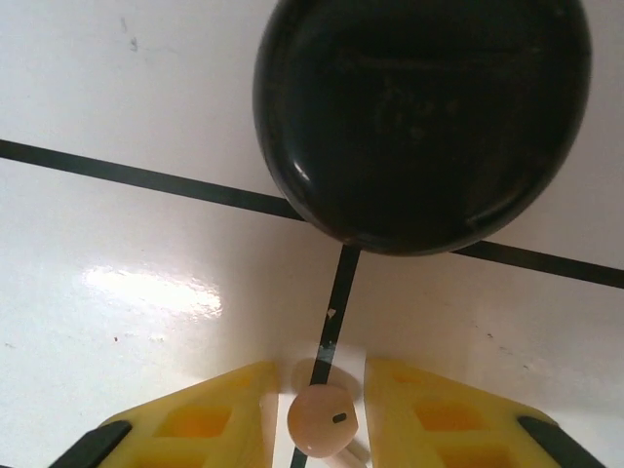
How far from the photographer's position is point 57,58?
0.242 feet

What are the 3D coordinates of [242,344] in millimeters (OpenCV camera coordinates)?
(-17, 26, 93)

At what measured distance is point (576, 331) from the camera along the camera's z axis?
84 mm

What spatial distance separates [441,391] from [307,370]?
0.034 meters

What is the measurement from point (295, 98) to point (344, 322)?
2.05 inches

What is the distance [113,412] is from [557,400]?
0.114 meters

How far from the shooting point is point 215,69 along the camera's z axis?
0.072 meters

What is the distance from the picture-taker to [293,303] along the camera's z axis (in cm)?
8.8

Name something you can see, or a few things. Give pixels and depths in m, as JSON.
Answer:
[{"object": "smooth pink earbud", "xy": [322, 417], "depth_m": 0.090}, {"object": "black case", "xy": [419, 117], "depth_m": 0.053}]

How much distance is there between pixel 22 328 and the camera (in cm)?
9.8

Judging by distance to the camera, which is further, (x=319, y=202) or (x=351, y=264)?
(x=351, y=264)

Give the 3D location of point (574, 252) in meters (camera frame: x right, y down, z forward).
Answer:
(0.054, 0.003, 0.078)

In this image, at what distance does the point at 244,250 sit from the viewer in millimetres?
84

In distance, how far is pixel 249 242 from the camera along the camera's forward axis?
3.29 inches

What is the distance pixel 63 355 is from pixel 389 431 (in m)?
0.085

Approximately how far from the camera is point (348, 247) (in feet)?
0.269

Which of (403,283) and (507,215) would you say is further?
(403,283)

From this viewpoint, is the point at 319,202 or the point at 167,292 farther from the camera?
the point at 167,292
